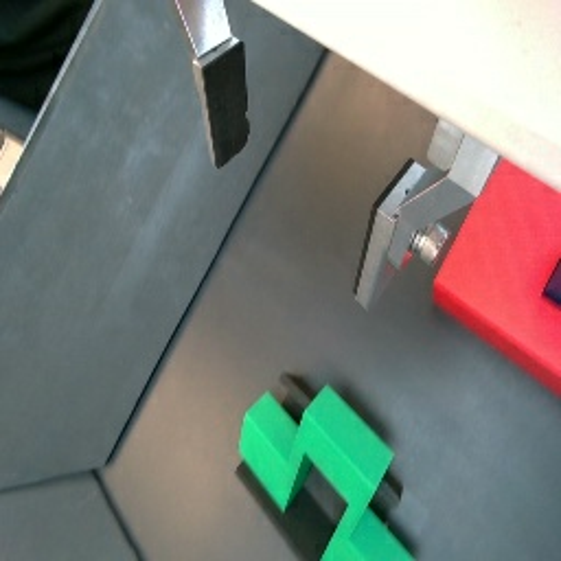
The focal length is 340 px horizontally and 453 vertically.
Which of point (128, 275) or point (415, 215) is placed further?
point (128, 275)

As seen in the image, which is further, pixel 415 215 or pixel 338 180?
pixel 338 180

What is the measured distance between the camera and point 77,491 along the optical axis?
1.319ft

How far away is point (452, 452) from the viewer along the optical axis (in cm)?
28.7

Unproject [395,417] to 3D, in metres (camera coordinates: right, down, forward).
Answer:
(0.110, 0.094, 0.309)

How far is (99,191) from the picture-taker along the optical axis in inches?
14.48

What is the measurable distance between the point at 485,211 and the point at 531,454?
14.9 centimetres

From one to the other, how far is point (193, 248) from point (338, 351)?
0.187 metres

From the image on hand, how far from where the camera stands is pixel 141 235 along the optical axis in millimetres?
384

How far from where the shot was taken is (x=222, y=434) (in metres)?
0.369

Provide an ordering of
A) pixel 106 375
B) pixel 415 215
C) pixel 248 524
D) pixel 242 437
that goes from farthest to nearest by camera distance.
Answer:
pixel 106 375 → pixel 248 524 → pixel 242 437 → pixel 415 215

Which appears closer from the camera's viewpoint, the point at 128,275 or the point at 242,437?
the point at 242,437

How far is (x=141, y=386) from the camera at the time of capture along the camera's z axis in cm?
40.7

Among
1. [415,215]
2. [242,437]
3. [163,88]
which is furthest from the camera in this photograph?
[163,88]

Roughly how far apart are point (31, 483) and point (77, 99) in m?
0.333

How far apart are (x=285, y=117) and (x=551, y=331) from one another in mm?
299

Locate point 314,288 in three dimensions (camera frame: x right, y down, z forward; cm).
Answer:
(4.2, 0.6, 36.0)

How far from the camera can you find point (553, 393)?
0.881 ft

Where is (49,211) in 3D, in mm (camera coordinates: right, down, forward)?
(-239, -54, 359)

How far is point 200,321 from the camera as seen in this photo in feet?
1.329

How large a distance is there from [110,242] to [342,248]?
254 mm

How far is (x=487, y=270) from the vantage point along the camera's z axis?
255mm

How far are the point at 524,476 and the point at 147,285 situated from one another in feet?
1.252
